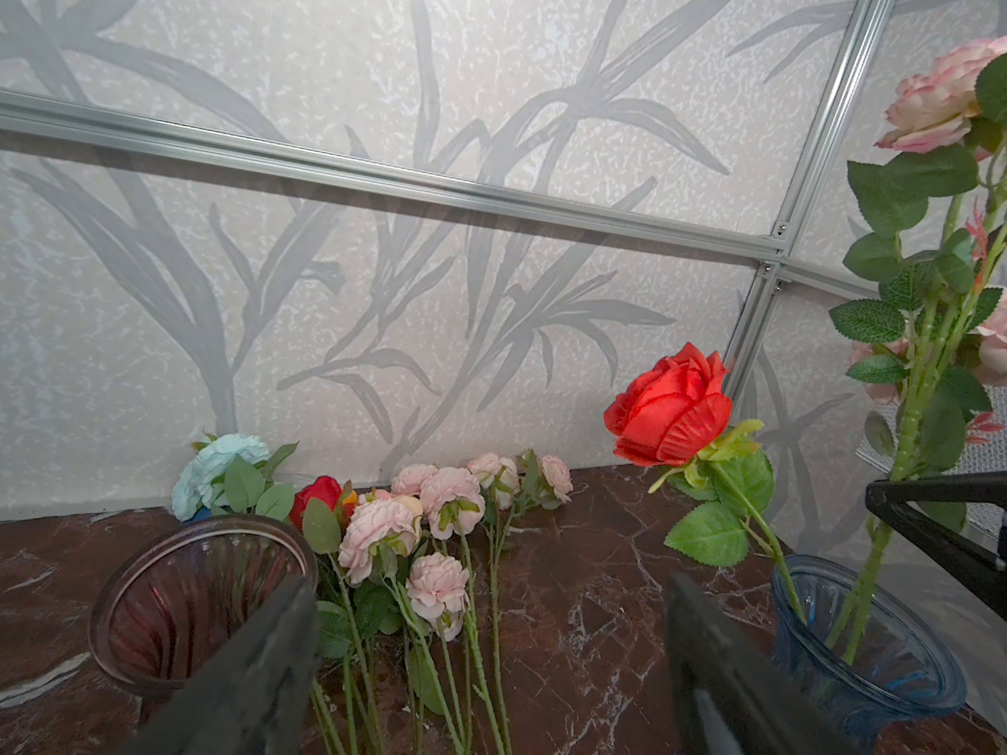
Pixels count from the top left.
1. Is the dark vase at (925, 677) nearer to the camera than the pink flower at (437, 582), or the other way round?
The dark vase is closest.
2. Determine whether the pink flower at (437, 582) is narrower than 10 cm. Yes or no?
yes
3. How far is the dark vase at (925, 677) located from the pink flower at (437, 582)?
The distance is about 0.357 m.
